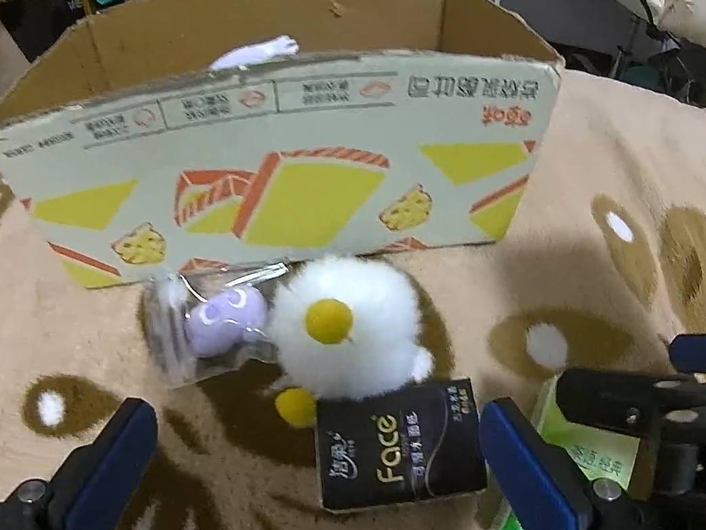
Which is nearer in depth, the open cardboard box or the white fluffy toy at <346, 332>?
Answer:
The white fluffy toy
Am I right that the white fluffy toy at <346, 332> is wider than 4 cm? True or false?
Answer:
True
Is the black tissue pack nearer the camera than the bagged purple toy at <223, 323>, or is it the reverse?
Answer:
The black tissue pack
